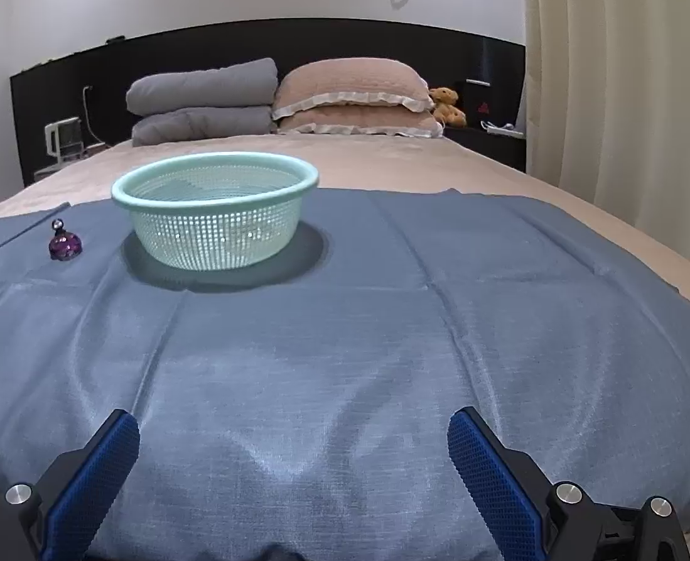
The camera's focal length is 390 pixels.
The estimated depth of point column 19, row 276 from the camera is 315 millimeters.
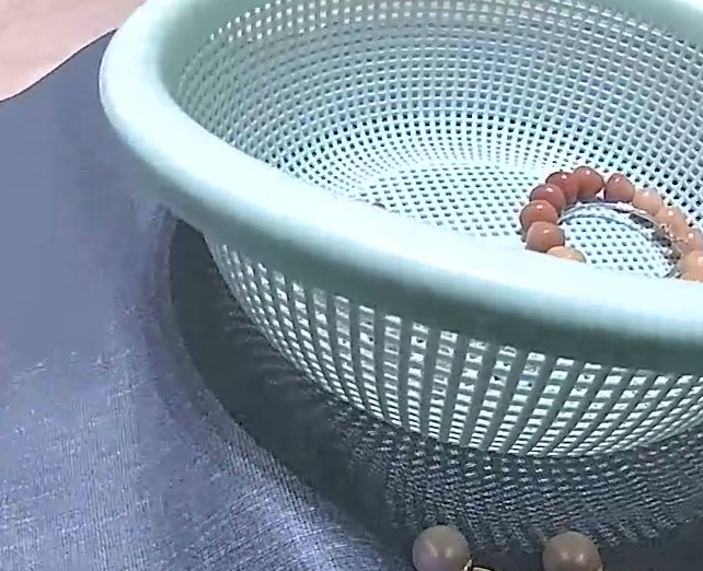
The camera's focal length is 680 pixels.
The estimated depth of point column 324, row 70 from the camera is 223 millimeters.
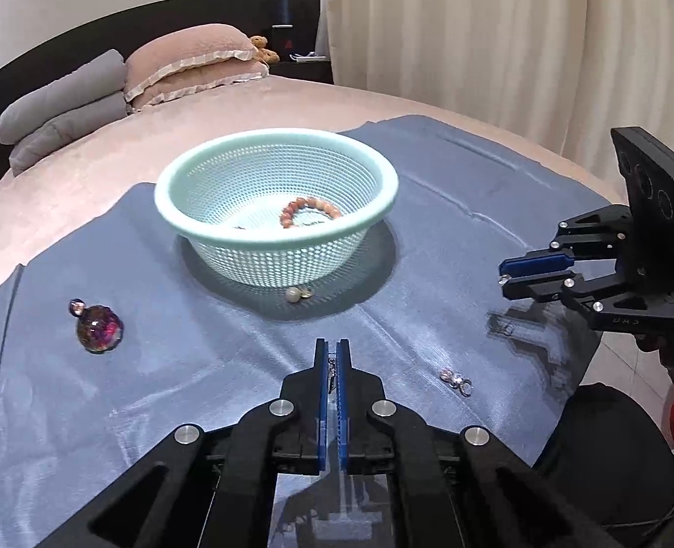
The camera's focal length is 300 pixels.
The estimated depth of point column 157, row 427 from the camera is 150 millimeters.
